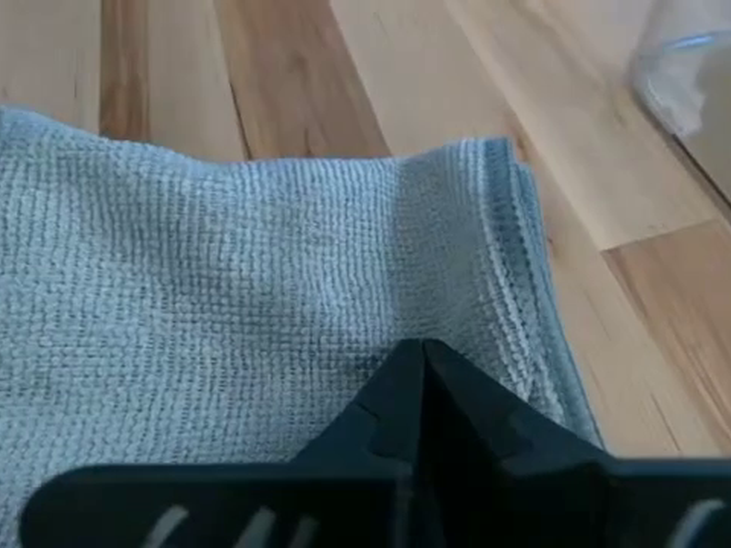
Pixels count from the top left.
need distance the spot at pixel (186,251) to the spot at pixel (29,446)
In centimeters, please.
About 5.6 cm.
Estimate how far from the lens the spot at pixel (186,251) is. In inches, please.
Somewhere near 5.0 in.
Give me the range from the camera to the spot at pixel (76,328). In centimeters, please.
12.1 cm from the camera.
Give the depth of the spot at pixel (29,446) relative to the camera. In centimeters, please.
Estimated at 11.2 cm.
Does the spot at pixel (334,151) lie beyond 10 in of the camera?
no
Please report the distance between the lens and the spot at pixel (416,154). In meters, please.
0.154 m or so.
